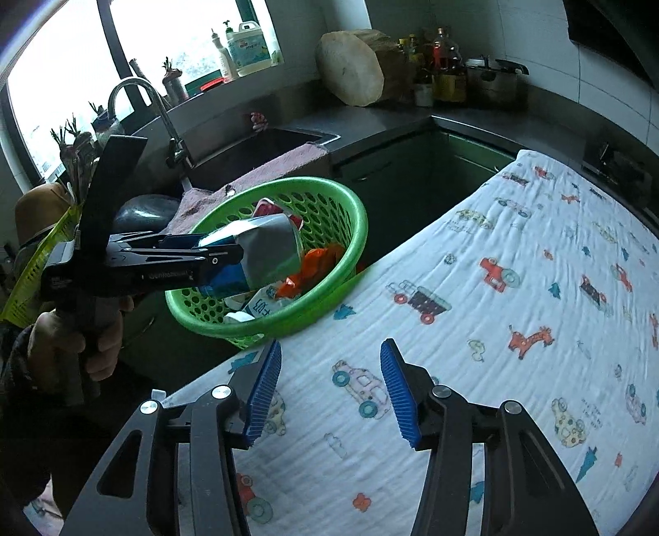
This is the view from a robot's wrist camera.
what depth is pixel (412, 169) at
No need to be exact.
~63 centimetres

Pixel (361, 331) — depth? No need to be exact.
~20 centimetres

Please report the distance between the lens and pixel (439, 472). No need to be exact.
~4 centimetres

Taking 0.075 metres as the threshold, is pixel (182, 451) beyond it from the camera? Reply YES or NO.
YES

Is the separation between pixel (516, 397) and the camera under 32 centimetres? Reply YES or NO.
YES

